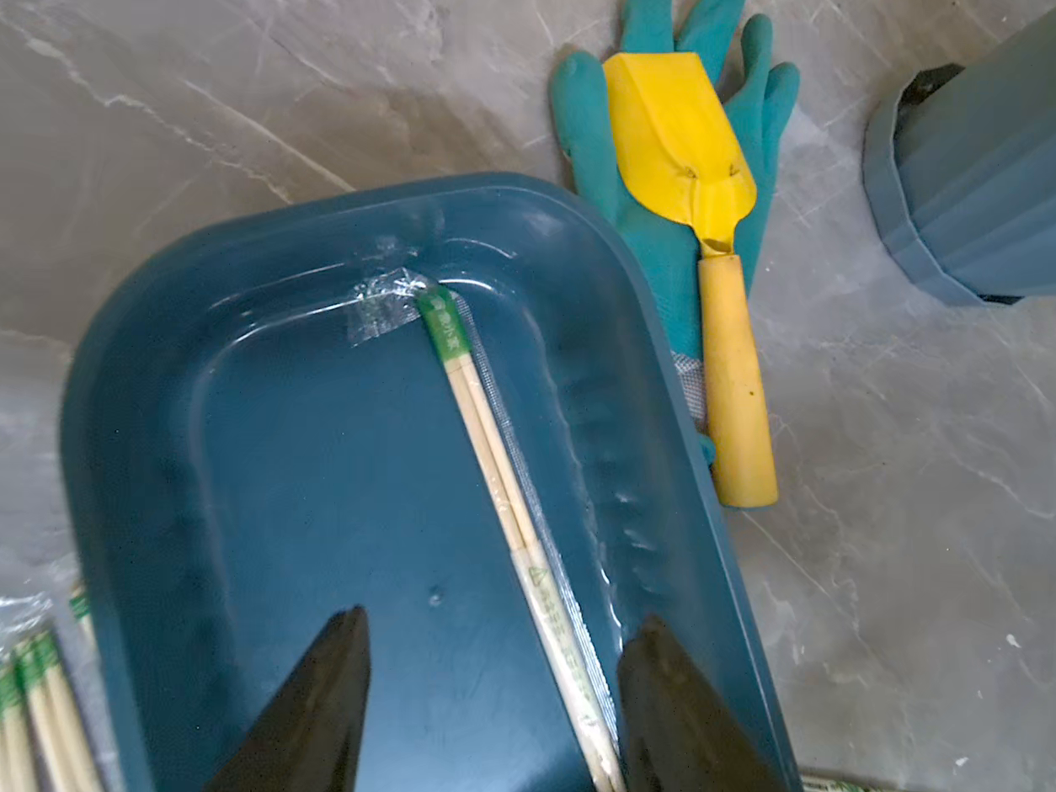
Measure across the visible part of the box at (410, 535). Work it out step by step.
True size ≈ 16.7 cm
Edges: (91, 607), (706, 469)
Apparent size = sqrt((706 - 91)^2 + (607 - 469)^2) = 630 px
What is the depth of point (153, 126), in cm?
20.4
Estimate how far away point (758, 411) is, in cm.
23.4
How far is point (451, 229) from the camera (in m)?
0.190
